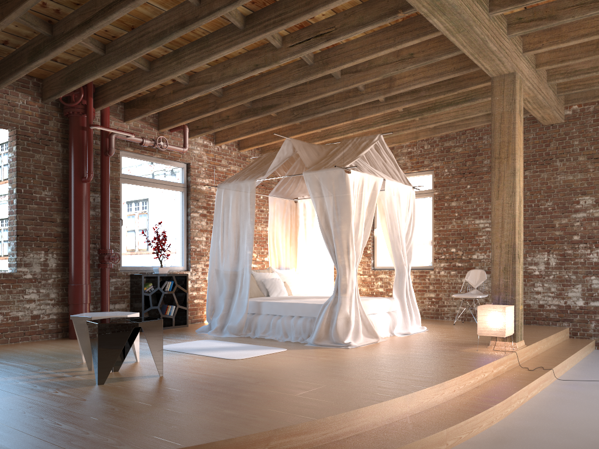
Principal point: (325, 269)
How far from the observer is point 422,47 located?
607 centimetres

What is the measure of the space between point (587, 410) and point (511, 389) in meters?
0.62

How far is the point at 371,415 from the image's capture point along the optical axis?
343 cm

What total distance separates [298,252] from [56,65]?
4432 millimetres

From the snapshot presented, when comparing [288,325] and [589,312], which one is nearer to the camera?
[288,325]

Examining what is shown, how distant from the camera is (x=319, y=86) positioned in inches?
274

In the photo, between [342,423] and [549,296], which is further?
[549,296]

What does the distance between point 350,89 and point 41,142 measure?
419cm

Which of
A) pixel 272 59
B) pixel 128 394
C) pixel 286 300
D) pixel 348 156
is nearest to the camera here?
pixel 128 394

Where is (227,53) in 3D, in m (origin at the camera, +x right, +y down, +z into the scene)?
(-1.06, -2.33, 5.58)

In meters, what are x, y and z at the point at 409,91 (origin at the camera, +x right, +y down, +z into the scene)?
(1.21, -2.57, 7.47)

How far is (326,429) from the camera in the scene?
3.16 m

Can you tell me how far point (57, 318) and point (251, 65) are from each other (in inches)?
162

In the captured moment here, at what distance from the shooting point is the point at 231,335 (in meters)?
6.87

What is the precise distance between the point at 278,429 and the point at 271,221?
18.7 feet

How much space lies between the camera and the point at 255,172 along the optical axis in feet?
23.8

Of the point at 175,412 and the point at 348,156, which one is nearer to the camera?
the point at 175,412

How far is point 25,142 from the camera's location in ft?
21.4

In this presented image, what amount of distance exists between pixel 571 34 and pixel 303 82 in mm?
3094

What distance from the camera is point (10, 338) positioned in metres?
6.37

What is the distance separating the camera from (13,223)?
255 inches

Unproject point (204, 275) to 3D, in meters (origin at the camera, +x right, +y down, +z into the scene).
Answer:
(-2.07, 0.11, 8.85)

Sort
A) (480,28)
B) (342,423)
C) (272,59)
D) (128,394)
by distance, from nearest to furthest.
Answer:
(342,423)
(128,394)
(480,28)
(272,59)
